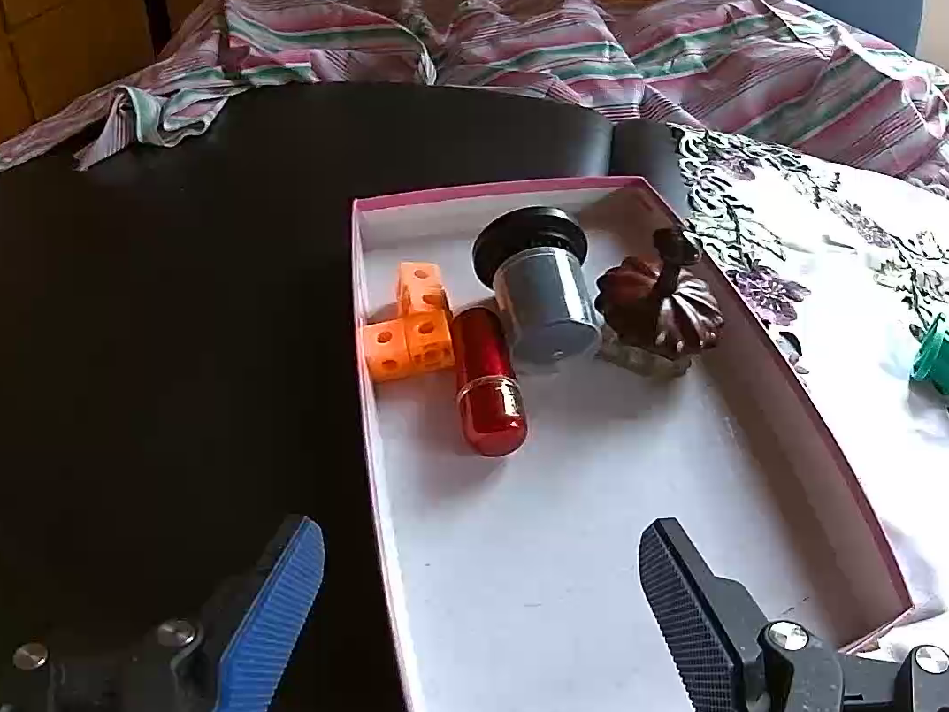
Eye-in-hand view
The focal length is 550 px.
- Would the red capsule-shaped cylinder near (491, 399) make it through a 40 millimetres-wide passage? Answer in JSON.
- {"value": true}
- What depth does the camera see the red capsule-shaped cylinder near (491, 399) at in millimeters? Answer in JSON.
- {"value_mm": 223}
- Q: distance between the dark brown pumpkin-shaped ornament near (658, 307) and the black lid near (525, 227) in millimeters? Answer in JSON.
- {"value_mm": 73}
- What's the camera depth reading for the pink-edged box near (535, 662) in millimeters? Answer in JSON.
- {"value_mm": 174}
